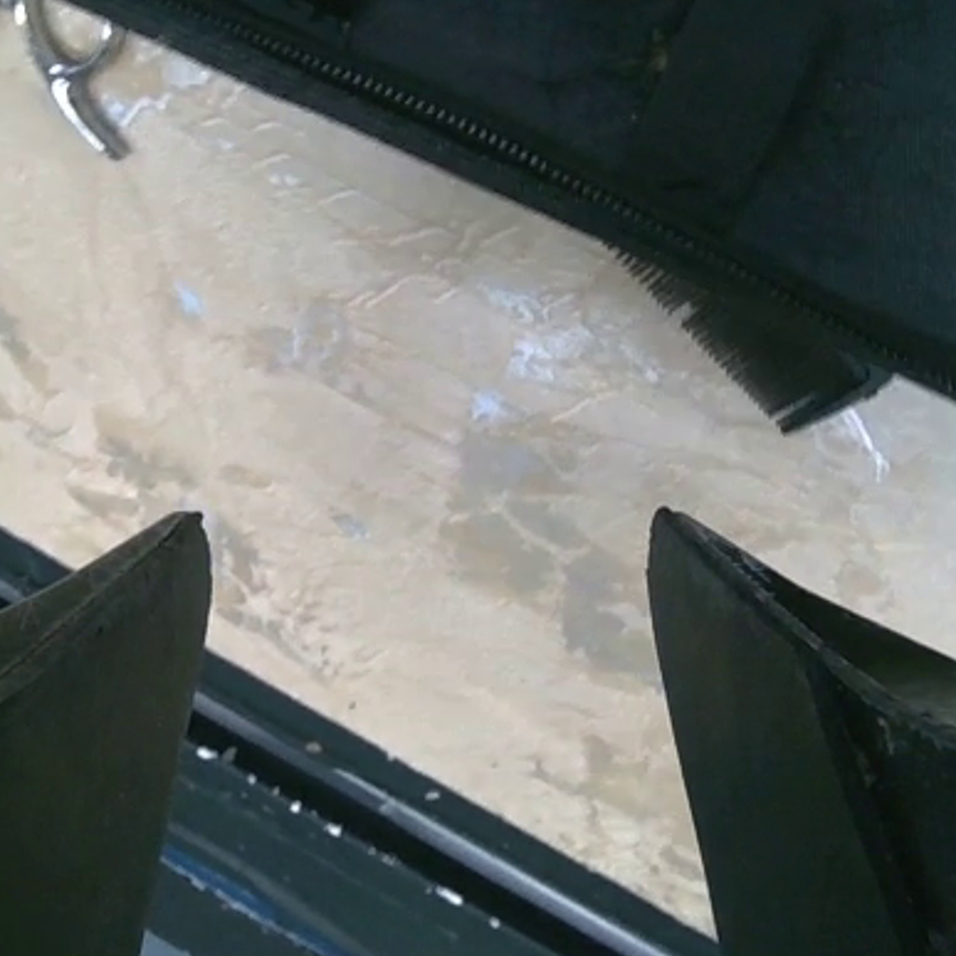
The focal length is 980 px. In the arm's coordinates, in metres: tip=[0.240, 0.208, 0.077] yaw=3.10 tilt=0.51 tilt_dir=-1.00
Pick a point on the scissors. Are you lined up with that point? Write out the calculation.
Scissors: pixel (50, 60)
Where the gripper would land: (531, 356)
Offset right in the picture ~ -0.109 m
Offset up in the picture ~ 0.057 m
Picture right, in the arm's axes = (cos(yaw), sin(yaw)) = (cos(3.10), sin(3.10)) = (-0.999, 0.042)
Picture up, in the arm's axes = (-sin(yaw), cos(yaw)) = (-0.042, -0.999)
Move = offset right * picture right + offset up * picture up = -0.109 * (-0.999, 0.042) + 0.057 * (-0.042, -0.999) = (0.106, -0.062) m
New position = tip + move = (0.240, 0.208) + (0.106, -0.062) = (0.346, 0.146) m
Length of the move = sqrt(0.106**2 + (-0.062)**2) = 0.123 m
Lined up (within 0.02 m)? 0.123 >= 0.02, so no
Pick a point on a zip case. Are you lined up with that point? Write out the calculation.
Zip case: pixel (855, 67)
Where the gripper would land: (531, 356)
Offset right in the picture ~ 0.052 m
Offset up in the picture ~ 0.065 m
Picture right, in the arm's axes = (cos(yaw), sin(yaw)) = (cos(3.10), sin(3.10)) = (-0.999, 0.042)
Picture up, in the arm's axes = (-sin(yaw), cos(yaw)) = (-0.042, -0.999)
Move = offset right * picture right + offset up * picture up = 0.052 * (-0.999, 0.042) + 0.065 * (-0.042, -0.999) = (-0.055, -0.063) m
New position = tip + move = (0.240, 0.208) + (-0.055, -0.063) = (0.185, 0.145) m
Length of the move = sqrt((-0.055)**2 + (-0.063)**2) = 0.084 m
Lined up (within 0.02 m)? 0.084 >= 0.02, so no
